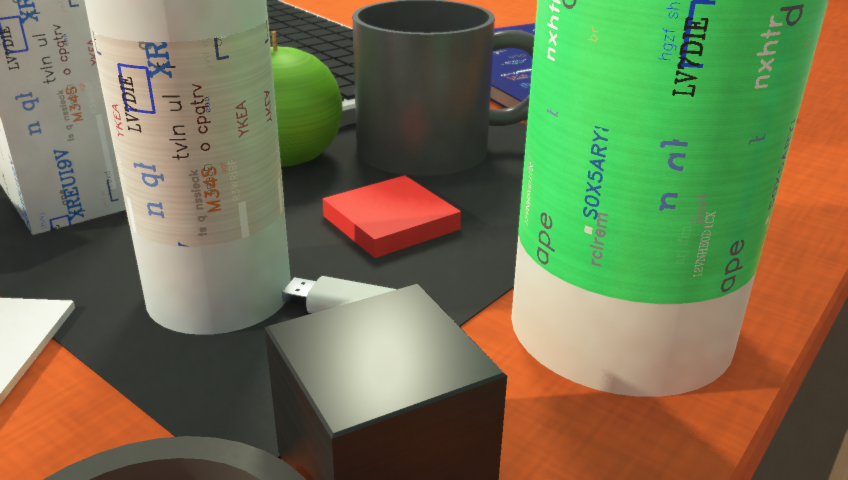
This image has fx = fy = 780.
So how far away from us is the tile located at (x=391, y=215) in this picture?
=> 14.6 in
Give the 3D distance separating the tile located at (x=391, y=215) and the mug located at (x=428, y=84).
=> 3.2 in
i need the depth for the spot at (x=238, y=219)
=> 11.2 in
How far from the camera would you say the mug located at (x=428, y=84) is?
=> 16.0 in
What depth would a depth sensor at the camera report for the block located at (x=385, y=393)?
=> 7.8 in
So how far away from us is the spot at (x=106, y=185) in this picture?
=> 15.0 in
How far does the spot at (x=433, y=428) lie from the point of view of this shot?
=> 8.0 in
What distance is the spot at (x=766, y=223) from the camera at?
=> 10.3 in
